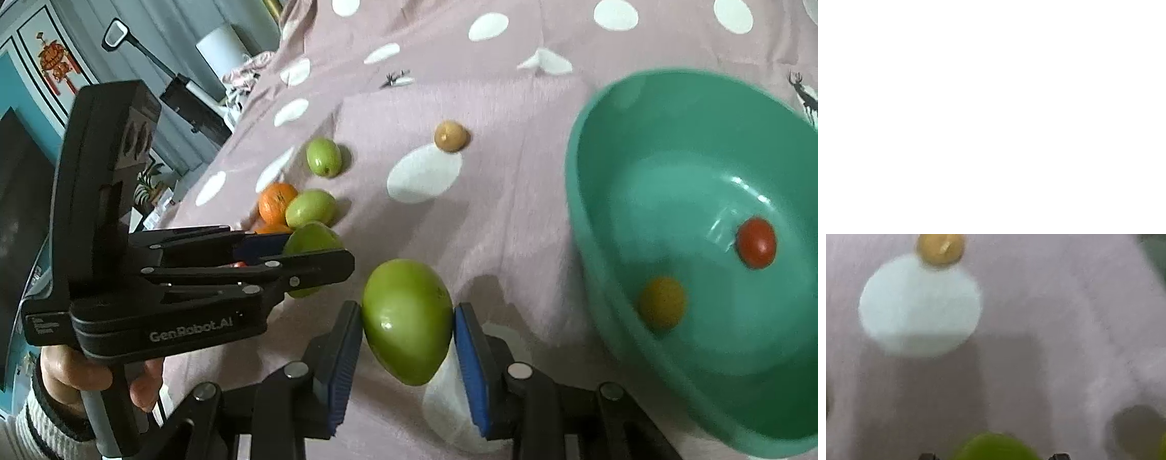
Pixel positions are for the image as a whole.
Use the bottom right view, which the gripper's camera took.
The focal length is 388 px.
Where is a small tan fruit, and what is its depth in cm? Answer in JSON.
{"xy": [940, 242], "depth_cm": 20.9}
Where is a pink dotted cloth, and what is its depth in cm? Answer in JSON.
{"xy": [1062, 250], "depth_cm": 22.6}
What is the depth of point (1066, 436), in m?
0.179
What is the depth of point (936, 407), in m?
0.180
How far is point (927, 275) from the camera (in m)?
0.220
